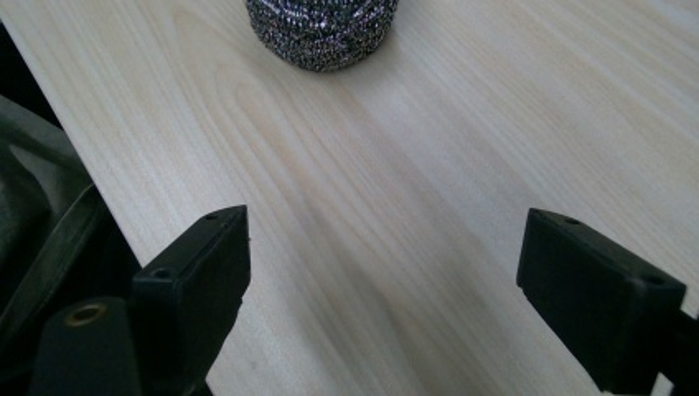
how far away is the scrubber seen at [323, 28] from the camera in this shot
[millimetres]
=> 122 millimetres.
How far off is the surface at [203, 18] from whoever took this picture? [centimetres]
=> 16.2 centimetres.
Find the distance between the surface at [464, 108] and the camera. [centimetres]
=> 14.1 centimetres.
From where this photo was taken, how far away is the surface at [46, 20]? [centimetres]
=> 16.8 centimetres.
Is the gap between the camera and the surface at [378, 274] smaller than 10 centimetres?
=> Nope.
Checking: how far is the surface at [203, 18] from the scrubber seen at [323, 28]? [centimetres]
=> 7.4 centimetres.
